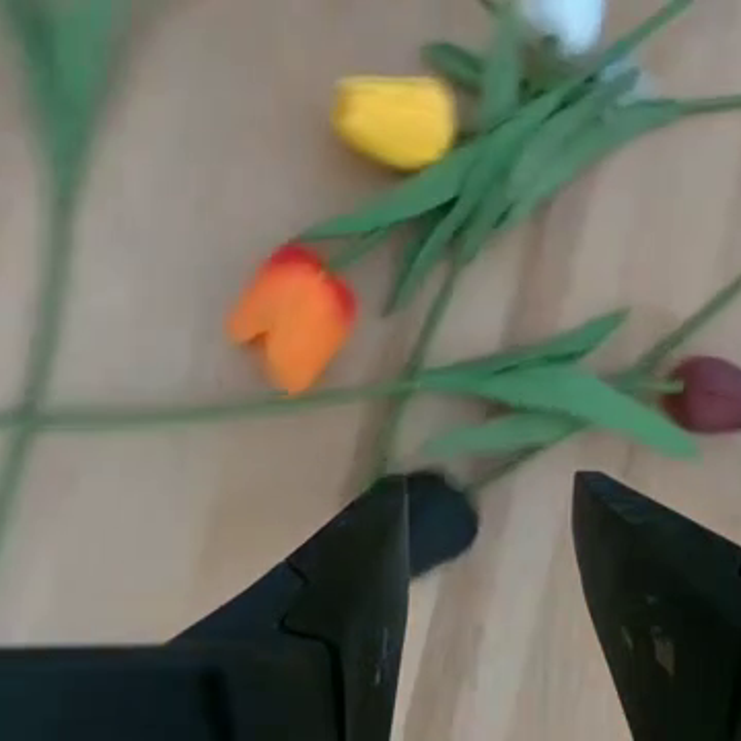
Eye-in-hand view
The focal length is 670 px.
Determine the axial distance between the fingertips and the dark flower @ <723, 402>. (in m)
Approximately 0.160 m.
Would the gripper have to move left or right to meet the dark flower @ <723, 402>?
right
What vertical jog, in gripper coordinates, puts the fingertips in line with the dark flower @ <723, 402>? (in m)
In gripper coordinates, the vertical correction needed to align with the dark flower @ <723, 402> is 0.049 m down.
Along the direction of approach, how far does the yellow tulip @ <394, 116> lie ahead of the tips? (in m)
0.153 m ahead.
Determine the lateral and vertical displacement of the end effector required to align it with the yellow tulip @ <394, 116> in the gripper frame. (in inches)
Move the gripper 0.8 in left and 2.4 in up.
